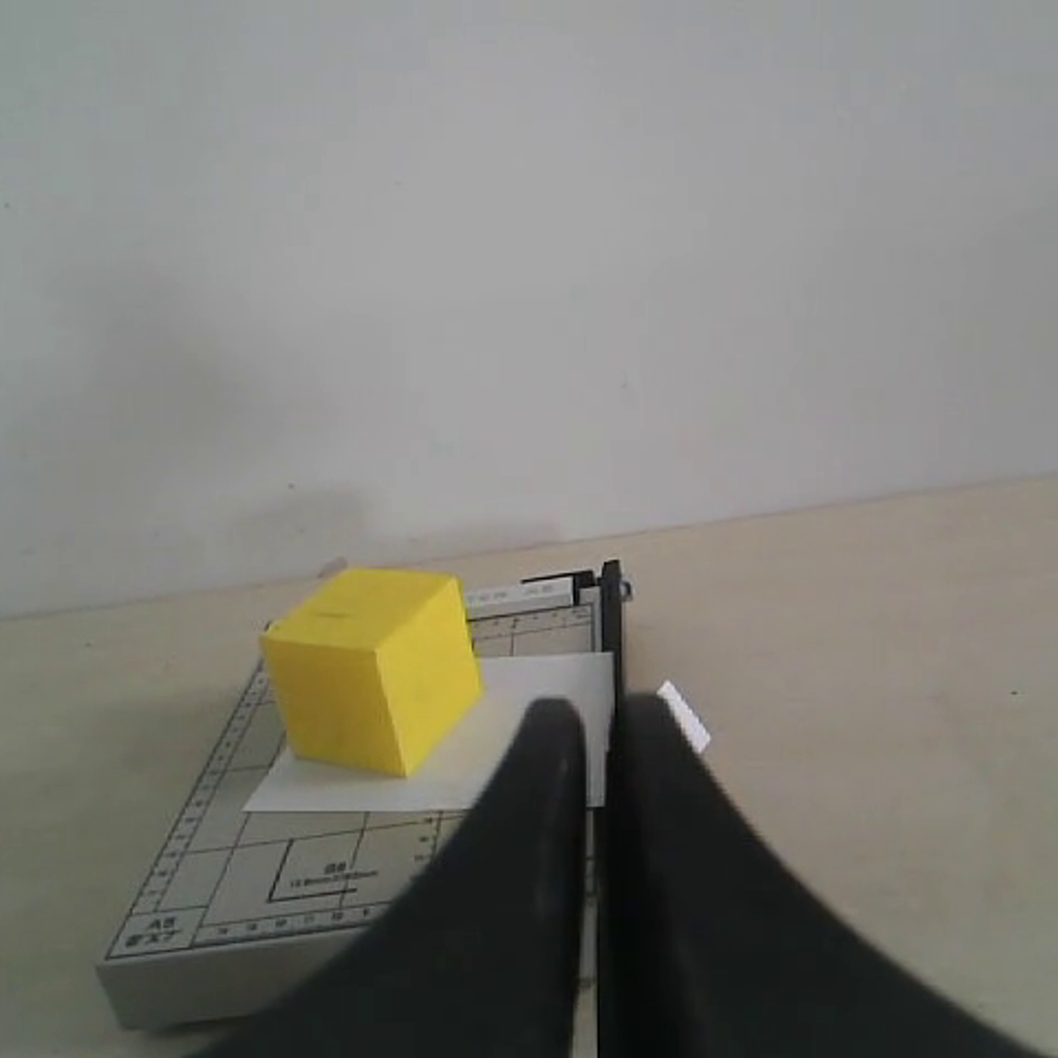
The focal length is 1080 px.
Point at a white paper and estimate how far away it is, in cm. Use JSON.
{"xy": [450, 781], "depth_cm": 44.2}
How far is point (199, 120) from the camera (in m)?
0.596
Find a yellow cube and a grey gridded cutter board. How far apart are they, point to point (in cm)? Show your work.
Yellow cube: pixel (371, 662), depth ≈ 42.5 cm
Grey gridded cutter board: pixel (247, 898), depth ≈ 39.7 cm
Offset across the image ≈ 8.9 cm
Depth offset = 42.5 - 39.7 = 2.8 cm
Distance = √(offset across the image² + depth offset²) = √(8.9² + 2.8²) = 9.3 cm
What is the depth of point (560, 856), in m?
0.085
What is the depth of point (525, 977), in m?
0.067
